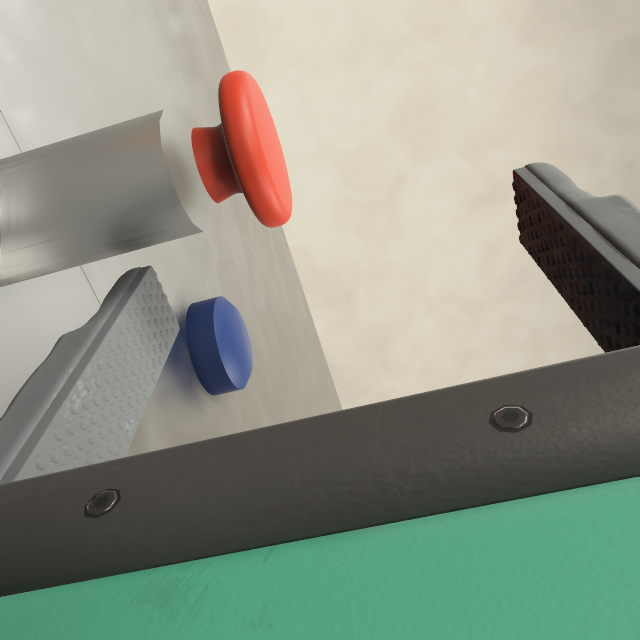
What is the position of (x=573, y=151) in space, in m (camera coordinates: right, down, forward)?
(1.346, -0.895, 3.177)

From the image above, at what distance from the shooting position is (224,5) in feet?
9.376

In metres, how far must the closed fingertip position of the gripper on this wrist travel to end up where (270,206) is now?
0.032

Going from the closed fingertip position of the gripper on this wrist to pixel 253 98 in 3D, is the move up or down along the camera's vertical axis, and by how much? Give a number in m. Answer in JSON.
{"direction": "up", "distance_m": 0.038}

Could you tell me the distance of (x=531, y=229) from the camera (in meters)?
0.165

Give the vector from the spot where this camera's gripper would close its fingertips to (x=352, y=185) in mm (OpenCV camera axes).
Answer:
(174, -716, 3092)

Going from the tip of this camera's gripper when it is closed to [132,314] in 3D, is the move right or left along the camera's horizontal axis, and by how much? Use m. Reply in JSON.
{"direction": "left", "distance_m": 0.056}

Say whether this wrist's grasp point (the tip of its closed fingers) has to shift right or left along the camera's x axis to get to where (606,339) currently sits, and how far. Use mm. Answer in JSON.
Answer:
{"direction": "right", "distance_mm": 54}

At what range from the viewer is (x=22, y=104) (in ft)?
0.881

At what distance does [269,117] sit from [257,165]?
33 millimetres

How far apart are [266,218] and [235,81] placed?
3.6 centimetres

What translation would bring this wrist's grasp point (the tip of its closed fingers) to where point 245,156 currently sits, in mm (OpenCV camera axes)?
(-23, -21, -34)

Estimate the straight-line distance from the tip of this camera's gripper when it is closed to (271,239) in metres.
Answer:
0.594

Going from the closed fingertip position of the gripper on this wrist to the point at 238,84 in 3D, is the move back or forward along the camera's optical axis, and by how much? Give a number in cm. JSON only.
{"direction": "back", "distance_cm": 3.1}

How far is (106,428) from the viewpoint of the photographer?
5.43 inches

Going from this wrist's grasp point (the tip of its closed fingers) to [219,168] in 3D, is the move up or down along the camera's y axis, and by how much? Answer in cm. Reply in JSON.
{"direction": "up", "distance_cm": 2.1}

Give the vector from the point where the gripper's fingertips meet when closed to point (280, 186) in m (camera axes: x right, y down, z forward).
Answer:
(-0.015, -0.017, -0.017)

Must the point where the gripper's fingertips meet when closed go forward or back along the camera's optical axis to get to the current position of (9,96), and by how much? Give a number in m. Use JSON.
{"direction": "forward", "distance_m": 0.075}

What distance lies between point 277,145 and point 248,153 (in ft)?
0.106

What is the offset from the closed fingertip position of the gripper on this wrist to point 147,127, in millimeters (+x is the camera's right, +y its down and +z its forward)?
(-51, -31, -24)
